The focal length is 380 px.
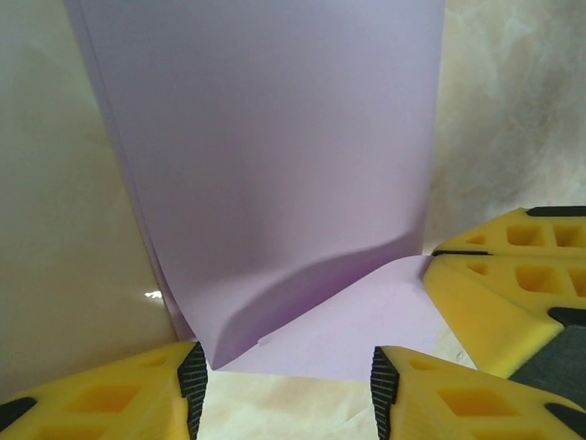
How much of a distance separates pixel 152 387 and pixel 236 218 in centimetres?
4.2

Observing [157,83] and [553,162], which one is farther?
[553,162]

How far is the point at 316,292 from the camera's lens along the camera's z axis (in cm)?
12.2

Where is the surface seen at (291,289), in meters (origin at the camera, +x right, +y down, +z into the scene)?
(0.000, 0.021, 0.114)

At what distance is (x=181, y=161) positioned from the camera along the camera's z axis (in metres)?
0.080

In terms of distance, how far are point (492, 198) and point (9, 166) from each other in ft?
0.611

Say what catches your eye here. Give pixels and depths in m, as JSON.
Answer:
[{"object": "curled paper", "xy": [274, 133], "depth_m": 0.092}]

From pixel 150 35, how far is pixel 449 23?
95mm

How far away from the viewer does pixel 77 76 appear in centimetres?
6.3

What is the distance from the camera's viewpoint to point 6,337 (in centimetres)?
6.9

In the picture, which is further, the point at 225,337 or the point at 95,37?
the point at 225,337

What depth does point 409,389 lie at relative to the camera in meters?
0.069

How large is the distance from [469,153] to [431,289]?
61mm

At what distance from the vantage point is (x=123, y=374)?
0.072m

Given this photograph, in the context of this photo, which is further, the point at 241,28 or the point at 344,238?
the point at 344,238

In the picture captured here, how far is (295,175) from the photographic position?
0.330 ft

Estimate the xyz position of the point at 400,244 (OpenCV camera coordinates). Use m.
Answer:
(0.041, 0.009, 0.144)

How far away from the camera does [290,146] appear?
0.317 ft
